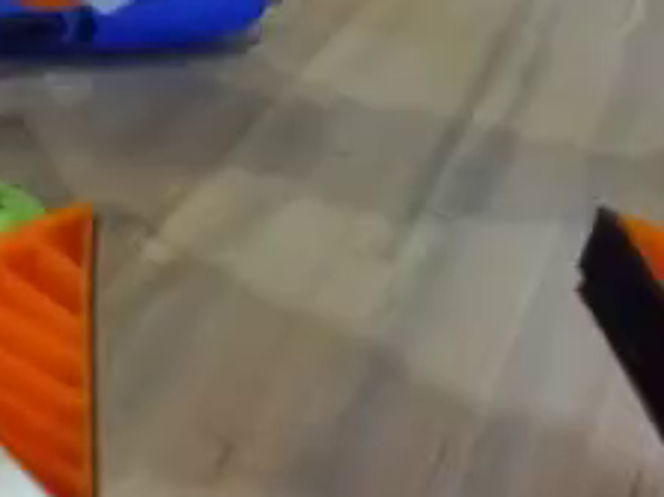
Relative to the camera, the point at x=296, y=22 sits at a depth of 63.6 cm.
Comparing the point at x=546, y=427 and the point at x=117, y=90, the more distant object is the point at x=117, y=90.
Depth-wise, the point at x=150, y=126 exceeds the point at x=317, y=421 by 12.3 cm.
